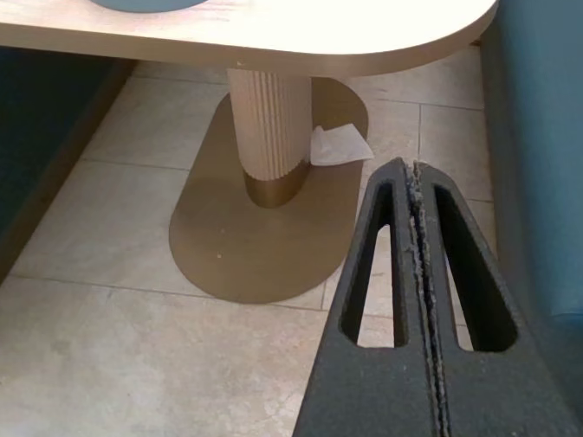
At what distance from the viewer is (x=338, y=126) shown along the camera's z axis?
1357 mm

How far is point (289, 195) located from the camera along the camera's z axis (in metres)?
1.220

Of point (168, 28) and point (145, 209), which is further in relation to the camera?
point (145, 209)

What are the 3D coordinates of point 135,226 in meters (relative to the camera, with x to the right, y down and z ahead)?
(-0.320, 0.015, 1.206)

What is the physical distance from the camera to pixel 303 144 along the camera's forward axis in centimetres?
116.3

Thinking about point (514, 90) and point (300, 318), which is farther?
point (300, 318)

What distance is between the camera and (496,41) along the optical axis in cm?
98.4

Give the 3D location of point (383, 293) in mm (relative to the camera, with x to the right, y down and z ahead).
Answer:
(186, 149, 1095)

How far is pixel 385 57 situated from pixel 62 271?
944mm

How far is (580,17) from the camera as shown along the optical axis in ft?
2.942

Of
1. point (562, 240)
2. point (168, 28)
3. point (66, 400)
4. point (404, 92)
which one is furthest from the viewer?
point (404, 92)

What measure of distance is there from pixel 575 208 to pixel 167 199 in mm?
866

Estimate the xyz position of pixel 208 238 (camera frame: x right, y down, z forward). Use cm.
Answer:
(-16.7, 4.0, 118.0)

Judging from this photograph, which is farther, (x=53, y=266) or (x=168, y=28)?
(x=53, y=266)

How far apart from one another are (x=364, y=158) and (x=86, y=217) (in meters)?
0.623

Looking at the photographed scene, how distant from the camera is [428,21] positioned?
394 millimetres

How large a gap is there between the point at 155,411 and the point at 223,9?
2.503 feet

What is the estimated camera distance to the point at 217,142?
1.358 m

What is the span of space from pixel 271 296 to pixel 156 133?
1.797ft

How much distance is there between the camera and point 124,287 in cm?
111.9

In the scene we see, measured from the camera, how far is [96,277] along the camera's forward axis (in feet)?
3.722

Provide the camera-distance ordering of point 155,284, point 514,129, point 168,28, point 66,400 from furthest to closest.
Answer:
point 155,284 → point 66,400 → point 514,129 → point 168,28

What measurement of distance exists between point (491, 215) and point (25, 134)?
951 mm
